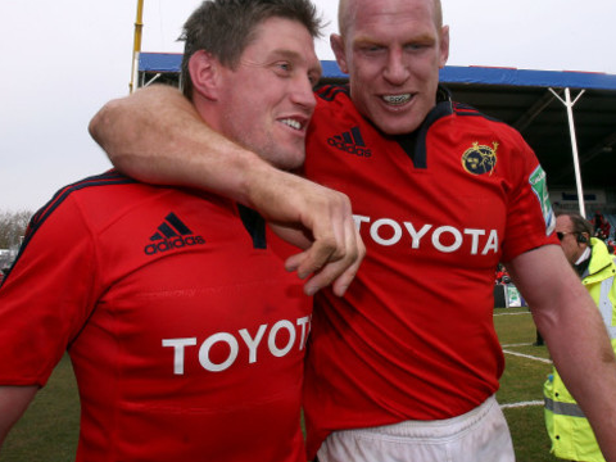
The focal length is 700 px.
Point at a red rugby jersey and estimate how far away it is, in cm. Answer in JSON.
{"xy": [417, 262], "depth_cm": 127.1}
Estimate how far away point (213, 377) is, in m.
1.071
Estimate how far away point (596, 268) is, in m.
2.441
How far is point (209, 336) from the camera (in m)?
1.062
